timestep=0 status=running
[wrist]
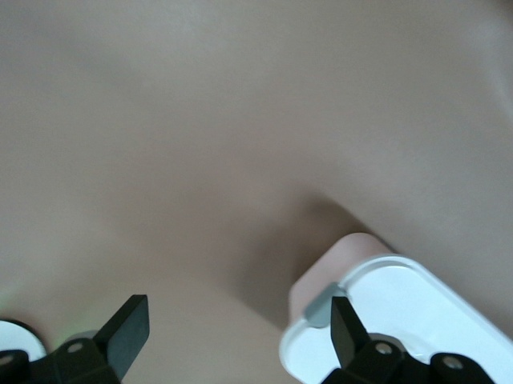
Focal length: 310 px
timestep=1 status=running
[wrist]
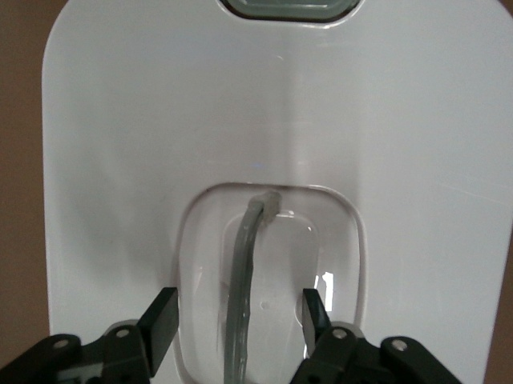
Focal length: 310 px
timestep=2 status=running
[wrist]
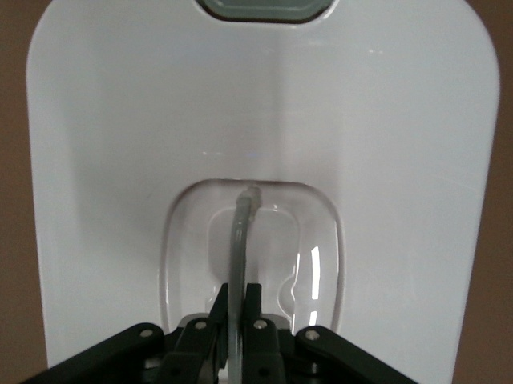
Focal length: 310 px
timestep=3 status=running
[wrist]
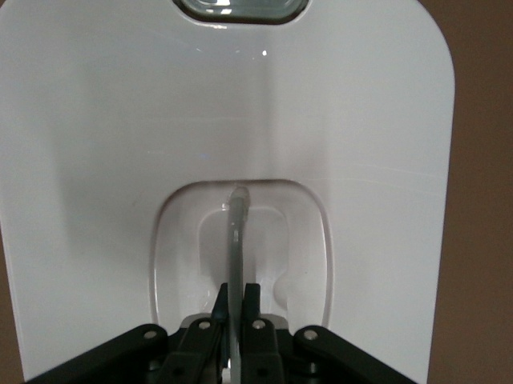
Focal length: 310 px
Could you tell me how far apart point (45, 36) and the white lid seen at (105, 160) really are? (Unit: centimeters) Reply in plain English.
The distance of point (45, 36) from the white lid seen at (105, 160) is about 6.8 centimeters.
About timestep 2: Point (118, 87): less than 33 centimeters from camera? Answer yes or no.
Yes
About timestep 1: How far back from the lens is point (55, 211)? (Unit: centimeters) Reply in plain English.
Point (55, 211) lies at roughly 18.4 centimeters from the camera.
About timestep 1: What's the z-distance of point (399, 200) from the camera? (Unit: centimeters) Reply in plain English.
The distance between the lens and point (399, 200) is 16.7 centimeters.
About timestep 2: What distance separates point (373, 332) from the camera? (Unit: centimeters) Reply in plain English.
Seen from the camera, point (373, 332) lies at a depth of 20.5 centimeters.
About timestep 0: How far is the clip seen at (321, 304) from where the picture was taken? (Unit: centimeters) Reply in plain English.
The distance from the camera to the clip seen at (321, 304) is 40.3 centimeters.
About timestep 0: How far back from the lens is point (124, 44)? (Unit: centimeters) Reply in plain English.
Point (124, 44) sits 45.2 centimeters from the camera.
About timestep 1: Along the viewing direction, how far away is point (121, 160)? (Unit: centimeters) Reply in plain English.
The depth of point (121, 160) is 17.6 centimeters.
